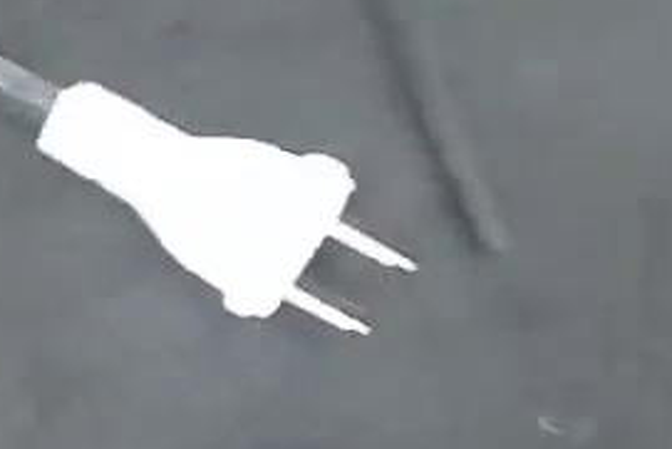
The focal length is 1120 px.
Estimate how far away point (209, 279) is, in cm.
16.8
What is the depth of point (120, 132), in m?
0.16
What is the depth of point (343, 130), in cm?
16.9
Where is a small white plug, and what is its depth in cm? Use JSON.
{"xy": [244, 209], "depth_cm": 16.1}
